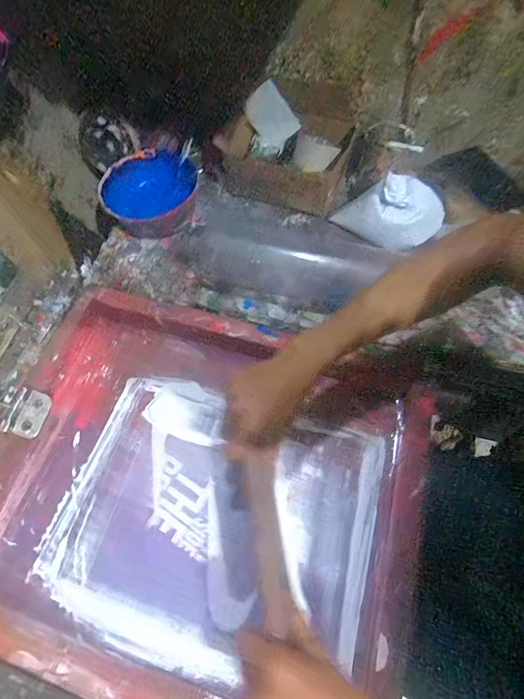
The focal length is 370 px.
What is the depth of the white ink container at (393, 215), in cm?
63.7
